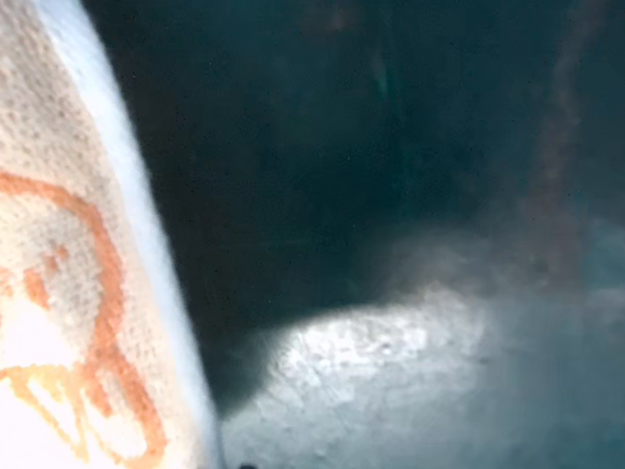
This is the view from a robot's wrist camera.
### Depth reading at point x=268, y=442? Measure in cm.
12.7 centimetres

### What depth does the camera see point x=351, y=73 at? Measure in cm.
9.4 centimetres

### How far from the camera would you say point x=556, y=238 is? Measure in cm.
10.3 centimetres

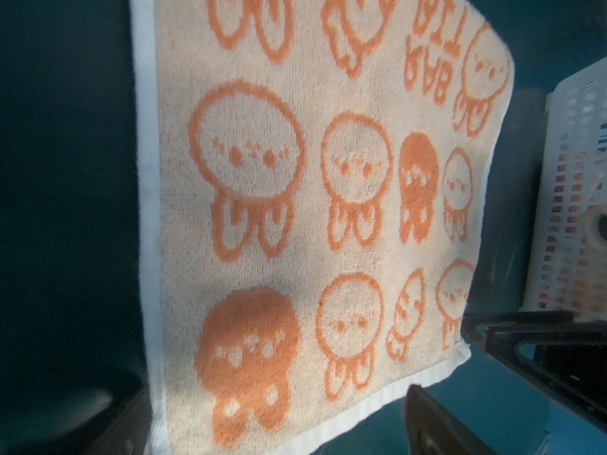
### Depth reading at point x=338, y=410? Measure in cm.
14.1 centimetres

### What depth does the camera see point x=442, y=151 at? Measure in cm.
18.1 centimetres

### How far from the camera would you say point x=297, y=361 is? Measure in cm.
12.1 centimetres

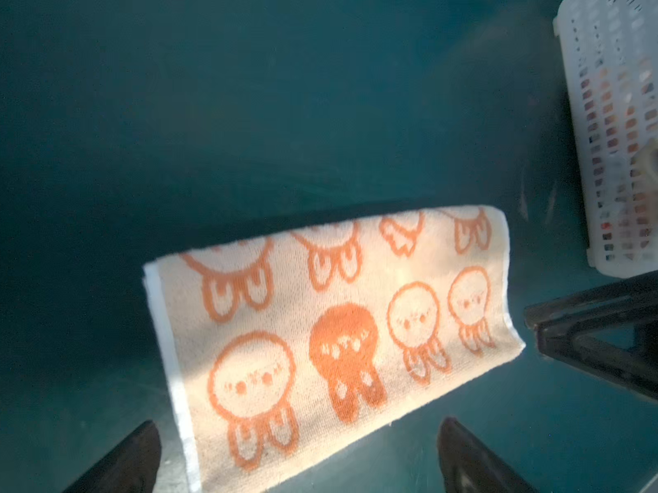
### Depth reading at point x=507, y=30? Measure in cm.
28.8 centimetres

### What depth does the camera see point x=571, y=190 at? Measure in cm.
32.0 centimetres

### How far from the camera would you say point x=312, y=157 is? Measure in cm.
18.6 centimetres

